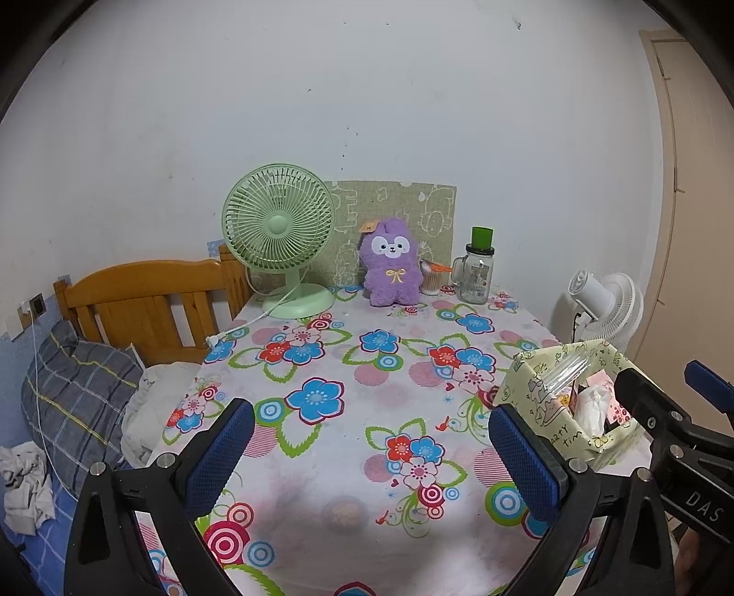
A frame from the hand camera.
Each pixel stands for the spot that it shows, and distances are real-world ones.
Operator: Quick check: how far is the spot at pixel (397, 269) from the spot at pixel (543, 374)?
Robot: ~0.400 m
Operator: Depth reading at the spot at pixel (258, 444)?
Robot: ~0.300 m
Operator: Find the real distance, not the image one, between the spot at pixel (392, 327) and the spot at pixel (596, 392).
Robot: ~0.397 m
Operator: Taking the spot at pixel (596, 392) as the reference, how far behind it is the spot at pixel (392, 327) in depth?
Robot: ~0.328 m
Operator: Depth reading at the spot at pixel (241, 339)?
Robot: ~0.512 m
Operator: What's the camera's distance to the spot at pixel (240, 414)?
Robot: ~0.096 m
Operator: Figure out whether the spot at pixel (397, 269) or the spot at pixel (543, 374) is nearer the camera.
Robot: The spot at pixel (543, 374)
